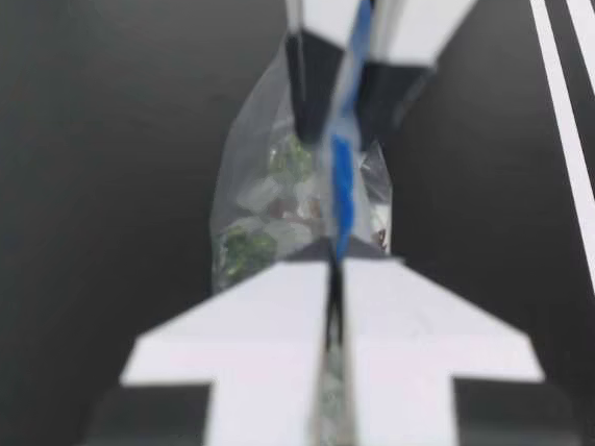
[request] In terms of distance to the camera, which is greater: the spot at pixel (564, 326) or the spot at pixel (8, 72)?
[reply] The spot at pixel (8, 72)
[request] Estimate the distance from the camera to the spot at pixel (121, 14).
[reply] 15.2 inches
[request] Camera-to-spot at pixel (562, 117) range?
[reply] 14.1 inches
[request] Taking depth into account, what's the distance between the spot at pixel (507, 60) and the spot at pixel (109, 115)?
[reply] 9.0 inches
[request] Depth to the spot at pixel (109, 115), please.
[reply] 13.3 inches
